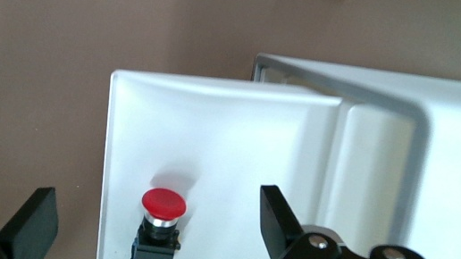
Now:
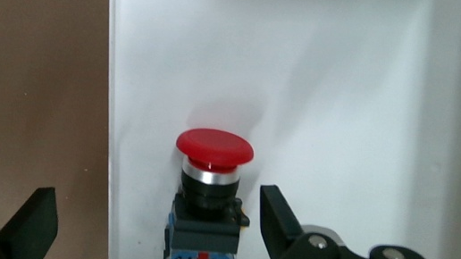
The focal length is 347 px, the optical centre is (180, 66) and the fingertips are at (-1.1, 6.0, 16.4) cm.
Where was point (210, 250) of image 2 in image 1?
out of view
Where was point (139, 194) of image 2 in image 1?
[118, 223]
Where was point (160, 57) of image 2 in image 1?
[136, 146]
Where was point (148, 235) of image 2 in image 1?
[121, 248]
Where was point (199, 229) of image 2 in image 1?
[151, 250]
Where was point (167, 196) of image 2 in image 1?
[134, 225]
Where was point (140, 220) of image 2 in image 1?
[117, 238]
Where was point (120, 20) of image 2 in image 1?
[114, 123]
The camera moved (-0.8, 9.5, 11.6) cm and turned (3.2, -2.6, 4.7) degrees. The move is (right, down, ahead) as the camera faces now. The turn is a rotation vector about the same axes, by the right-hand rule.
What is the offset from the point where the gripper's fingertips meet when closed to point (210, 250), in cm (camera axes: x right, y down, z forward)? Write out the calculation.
Same point in image 1: out of view, so can't triangulate
Depth by eye ≈ 17.1 cm
Right of the camera = (x - centre x) * depth / focal length = (210 - 180) * 17.1 / 347 = 1.5 cm
Down from the camera = (y - centre y) * depth / focal length = (250 - 66) * 17.1 / 347 = 9.1 cm
Offset = (right, down, depth) - fingertips = (1.5, 9.1, 17.1) - (-1.1, 6.0, 16.4) = (2.6, 3.1, 0.7) cm
Between the fingers? no
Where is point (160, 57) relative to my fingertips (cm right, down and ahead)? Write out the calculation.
Same point in image 1: (136, 146)
Lens distortion: small
Without the rotation = (136, 146) rotated by (-3.2, 2.6, -4.7) degrees = (159, 169)
Parallax in y = 169 - 57 = 112 px
Pixels from centre = 169 - 66 = 103 px
Depth = (focal length * move down - pixels from centre * move ahead) / parallax = (347 * 9.5 - 103 * 11.6) / 112 = (3296.5 - 1194.8) / 112 = 2101.7 / 112 = 18.8 cm
Right of the camera = (x - centre x) * depth / focal length = (160 - 180) * 18.8 / 347 = -1.1 cm
Down from the camera = (y - centre y) * depth / focal length = (57 - 66) * 18.8 / 347 = -0.5 cm
Offset = (right, down, depth) - fingertips = (-1.1, -0.5, 18.8) - (-1.1, 6.0, 16.4) = (0.0, -6.5, 2.4) cm
Between the fingers? no
